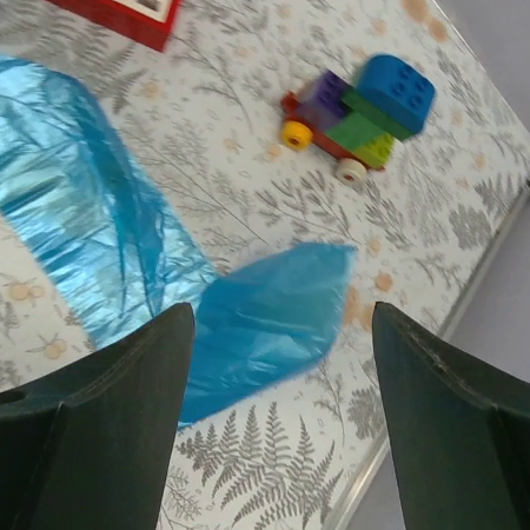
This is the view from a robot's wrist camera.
Query: When passing the red toy block seen at (133, 0) over to the multicoloured toy-brick car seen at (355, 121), does the object travel leftward in the photo?
Result: no
Query: For 'the gripper does not have the multicoloured toy-brick car on its ___ side' to be accurate in the camera view, which word goes in the blank, right or left?
Result: left
